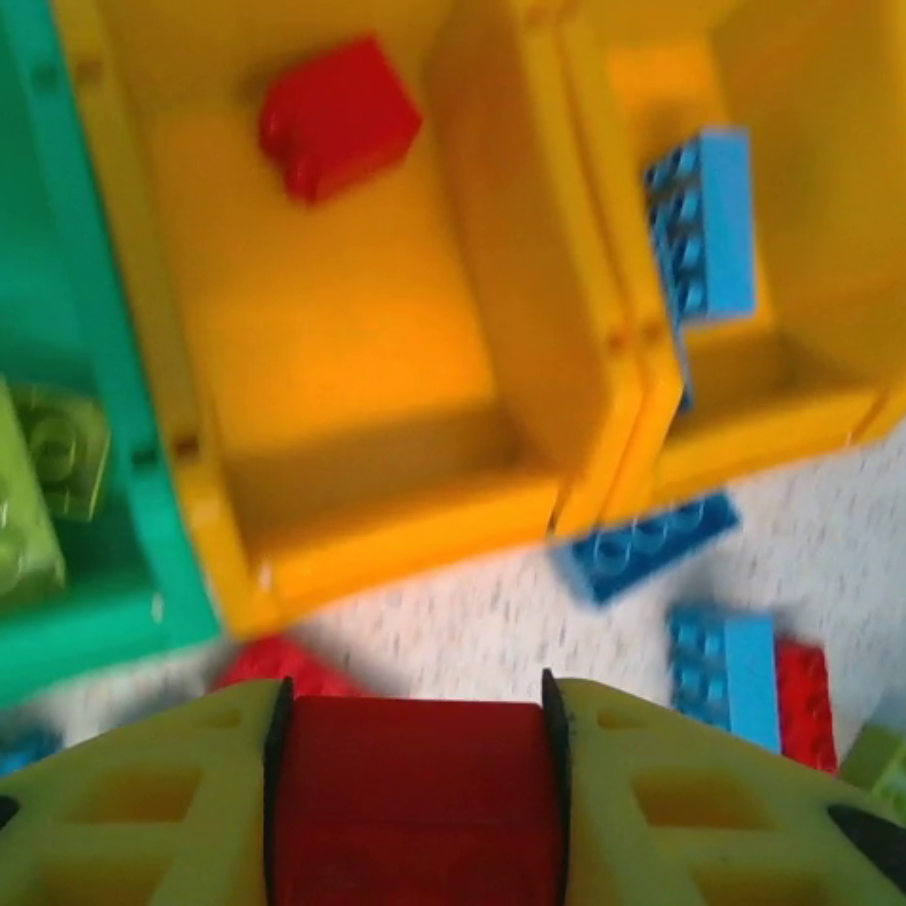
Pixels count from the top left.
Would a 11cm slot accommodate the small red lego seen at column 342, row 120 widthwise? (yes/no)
yes
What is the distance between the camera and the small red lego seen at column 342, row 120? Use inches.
~8.8in
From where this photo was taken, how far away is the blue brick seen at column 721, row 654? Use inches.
~10.0in
